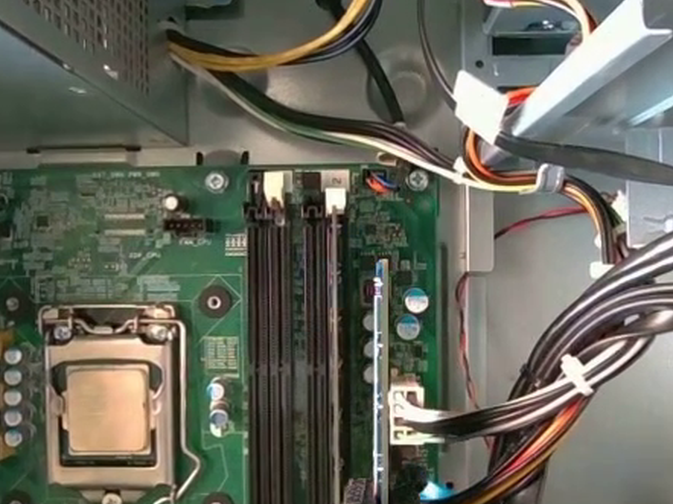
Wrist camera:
The motherboard located at x=104, y=221 lies at a distance from the processor socket located at x=111, y=411 of about 6.9 centimeters.
Width-wise, the processor socket comes in at 4.7 centimeters.
The maximum extent of the processor socket is roughly 6.7 centimeters.
